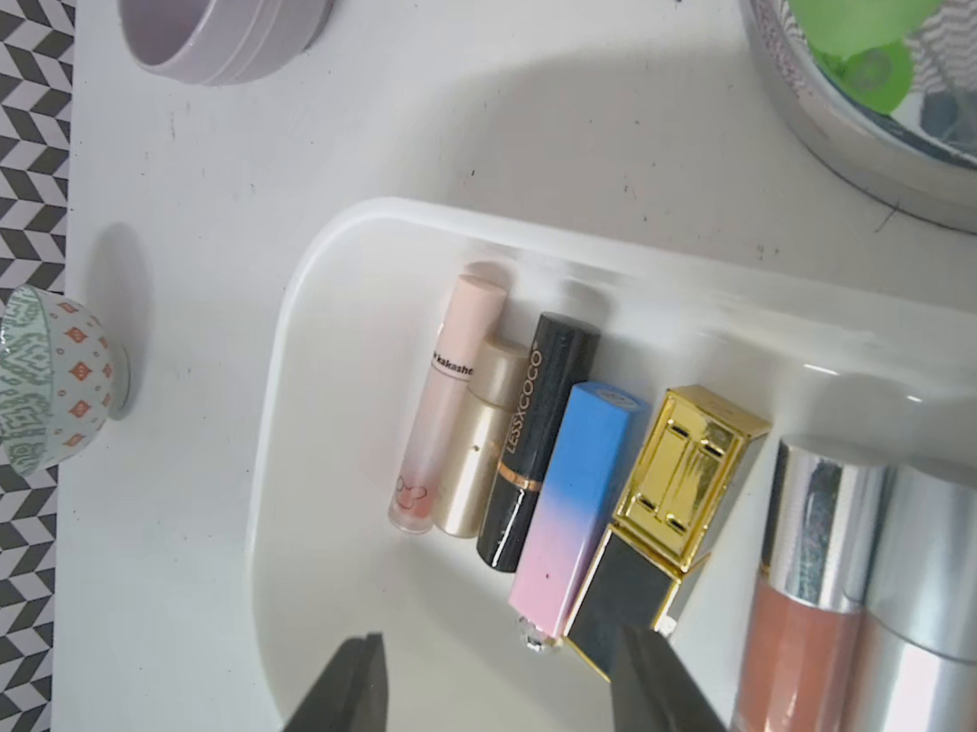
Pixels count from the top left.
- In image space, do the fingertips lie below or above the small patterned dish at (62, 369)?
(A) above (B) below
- (B)
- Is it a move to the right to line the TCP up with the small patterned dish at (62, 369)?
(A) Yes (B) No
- (B)
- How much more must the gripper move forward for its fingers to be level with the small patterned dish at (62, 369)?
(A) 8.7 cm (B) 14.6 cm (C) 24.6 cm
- (C)
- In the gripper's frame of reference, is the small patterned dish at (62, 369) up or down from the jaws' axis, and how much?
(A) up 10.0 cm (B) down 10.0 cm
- (B)
